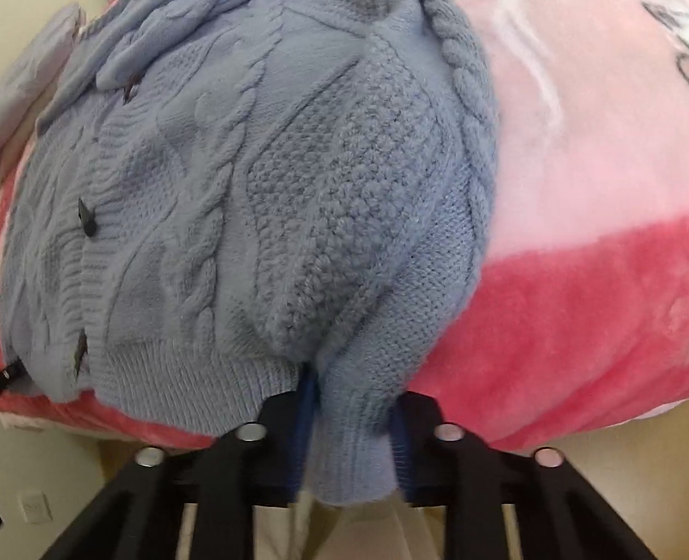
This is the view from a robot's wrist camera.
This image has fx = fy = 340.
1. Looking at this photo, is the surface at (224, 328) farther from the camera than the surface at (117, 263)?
no
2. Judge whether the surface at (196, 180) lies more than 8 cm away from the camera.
yes
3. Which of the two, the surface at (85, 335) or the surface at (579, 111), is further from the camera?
the surface at (85, 335)
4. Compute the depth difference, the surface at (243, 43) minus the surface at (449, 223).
about 7.1 cm
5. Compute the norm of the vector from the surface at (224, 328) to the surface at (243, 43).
about 18.4 cm
